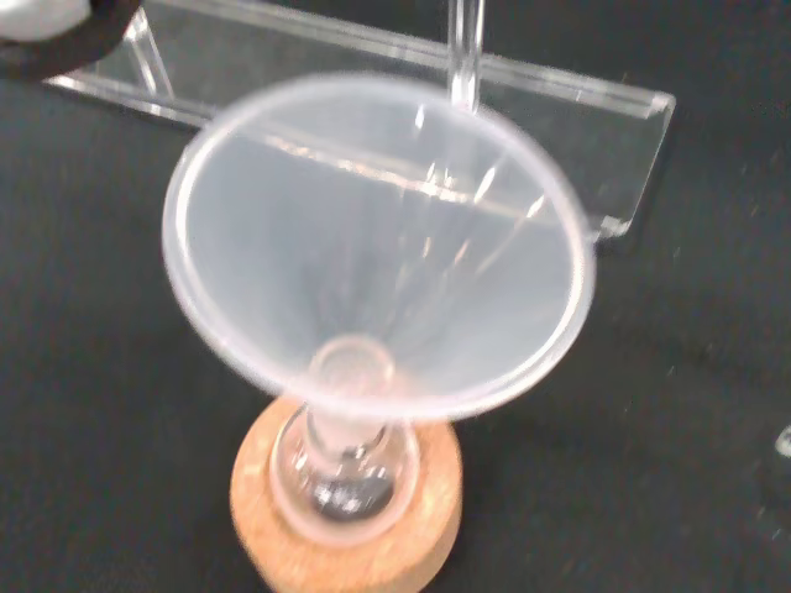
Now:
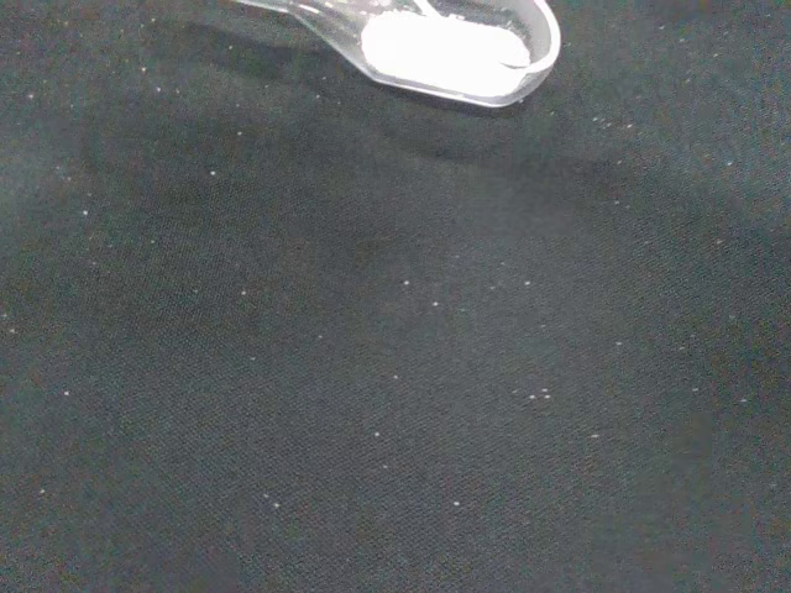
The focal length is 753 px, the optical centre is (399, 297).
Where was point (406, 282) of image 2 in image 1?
out of view
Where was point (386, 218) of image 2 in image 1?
out of view
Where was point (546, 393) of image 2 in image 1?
out of view
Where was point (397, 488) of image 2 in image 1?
out of view
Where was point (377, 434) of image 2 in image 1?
out of view
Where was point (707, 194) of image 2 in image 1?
out of view
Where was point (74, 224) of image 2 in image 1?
out of view
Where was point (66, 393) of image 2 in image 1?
out of view
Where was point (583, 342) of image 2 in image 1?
out of view
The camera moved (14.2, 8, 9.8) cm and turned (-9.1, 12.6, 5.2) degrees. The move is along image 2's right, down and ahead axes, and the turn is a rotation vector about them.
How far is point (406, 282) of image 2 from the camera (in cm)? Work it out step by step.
In image 1: out of view, so can't triangulate
Depth by eye ≈ 18.0 cm
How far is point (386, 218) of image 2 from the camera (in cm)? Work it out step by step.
In image 1: out of view, so can't triangulate
Depth by eye ≈ 18.9 cm
